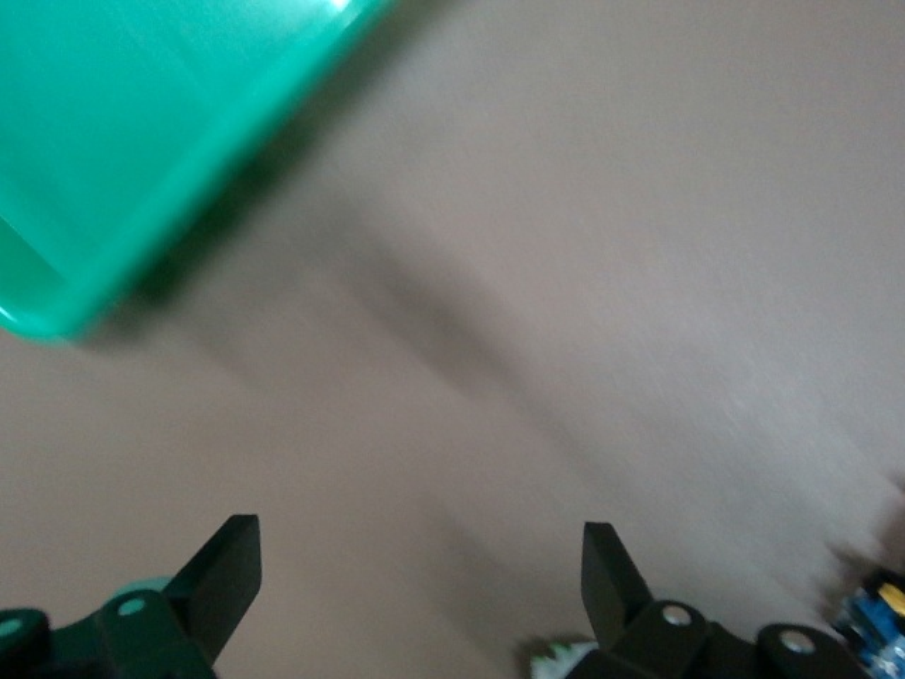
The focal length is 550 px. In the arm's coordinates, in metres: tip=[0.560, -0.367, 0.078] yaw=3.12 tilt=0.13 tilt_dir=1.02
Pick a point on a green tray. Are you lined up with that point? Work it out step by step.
Green tray: at (136, 102)
Where the gripper would land: (445, 451)
Gap right in the image ≈ -0.119 m
Gap up in the image ≈ 0.146 m
Image right, in the arm's axes = (cos(yaw), sin(yaw)) = (cos(3.12), sin(3.12)) = (-1.000, 0.022)
Image up, in the arm's axes = (-sin(yaw), cos(yaw)) = (-0.022, -1.000)
Move = gap right * image right + gap up * image up = -0.119 * (-1.000, 0.022) + 0.146 * (-0.022, -1.000) = (0.116, -0.149) m
New position = tip + move = (0.560, -0.367) + (0.116, -0.149) = (0.676, -0.516) m
Distance to move = sqrt(0.116^2 + (-0.149)^2) = 0.189 m
Lined up (within 0.02 m)? 0.189 >= 0.02, so no
